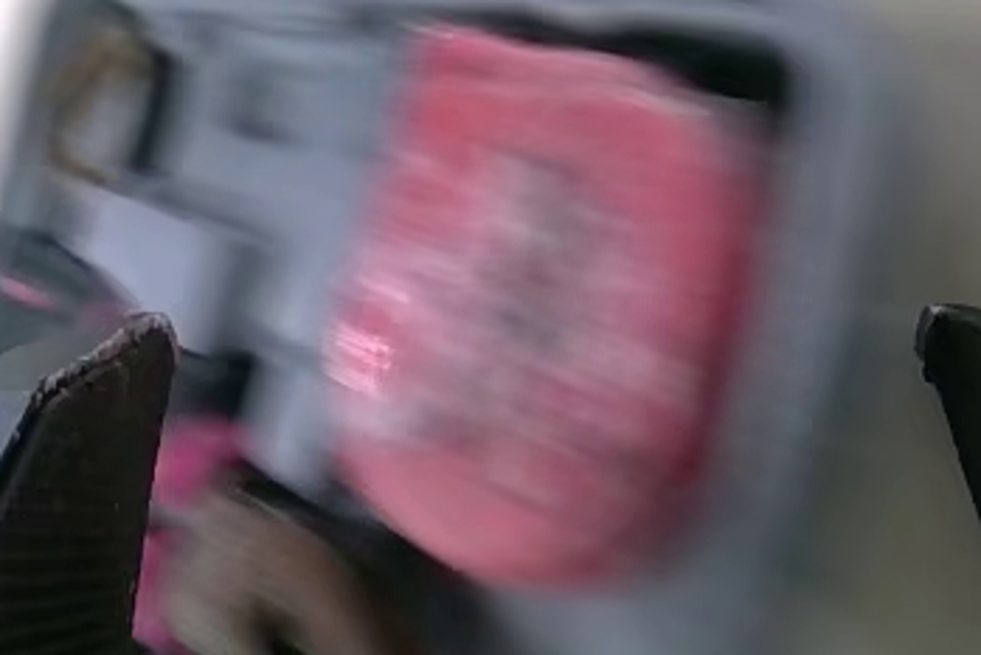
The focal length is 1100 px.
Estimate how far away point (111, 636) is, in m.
0.08
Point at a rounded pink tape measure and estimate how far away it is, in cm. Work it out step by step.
Position in the image: (535, 296)
Opposite edges: (466, 571), (610, 56)
Size in pixels = √((610 − 466)² + (571 − 56)²) = 535 px
Physical size ≈ 5.1 cm
Distance = focal length × physical size ÷ size in pixels = 1100 × 5.1 ÷ 535 = 10.5 cm
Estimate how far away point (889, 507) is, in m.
0.09
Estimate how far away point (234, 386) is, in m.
0.16
